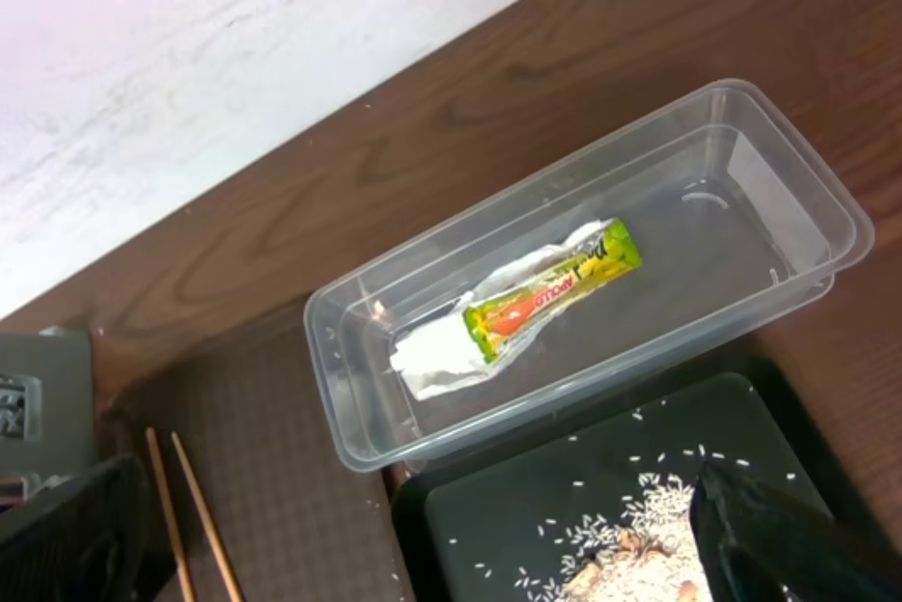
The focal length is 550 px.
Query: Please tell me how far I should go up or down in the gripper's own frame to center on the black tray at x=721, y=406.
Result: 14.3 centimeters down
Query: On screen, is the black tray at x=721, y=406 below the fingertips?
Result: no
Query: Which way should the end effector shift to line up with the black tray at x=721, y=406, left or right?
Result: right
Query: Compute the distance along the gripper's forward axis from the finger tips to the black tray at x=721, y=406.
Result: 23.3 centimeters
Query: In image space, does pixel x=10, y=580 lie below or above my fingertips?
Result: below
